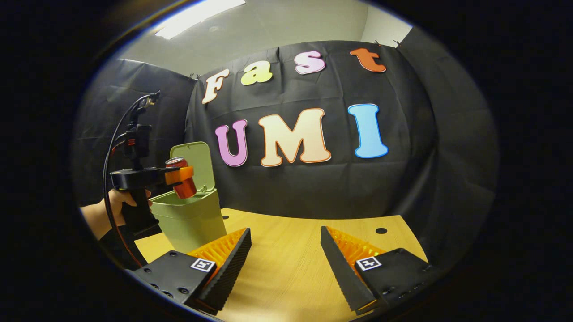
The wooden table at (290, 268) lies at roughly 0.33 meters from the camera.
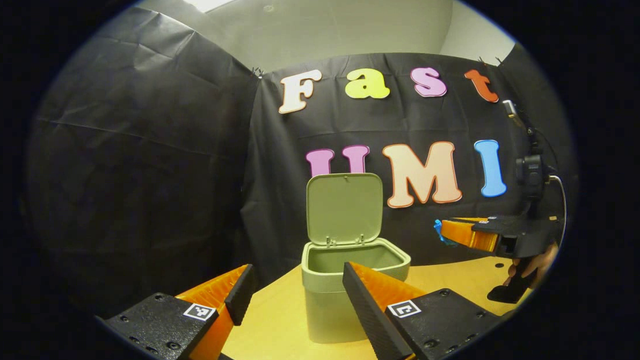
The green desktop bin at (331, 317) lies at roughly 0.27 meters from the camera.
